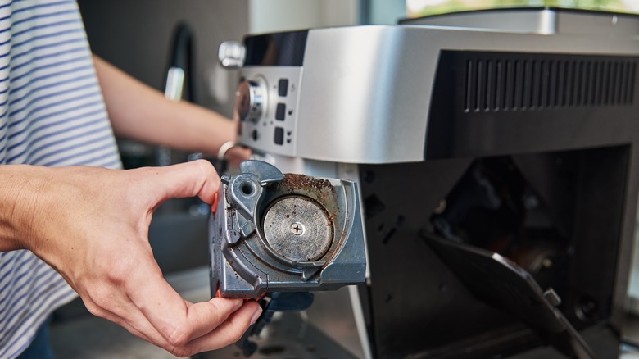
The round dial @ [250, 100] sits 699 millimetres from the camera.
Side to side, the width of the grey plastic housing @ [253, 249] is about 95 millimetres.
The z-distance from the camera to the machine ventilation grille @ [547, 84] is 710 millimetres.
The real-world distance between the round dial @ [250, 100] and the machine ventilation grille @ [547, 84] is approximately 237 millimetres.
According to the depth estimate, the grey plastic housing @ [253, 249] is 545 millimetres from the camera.
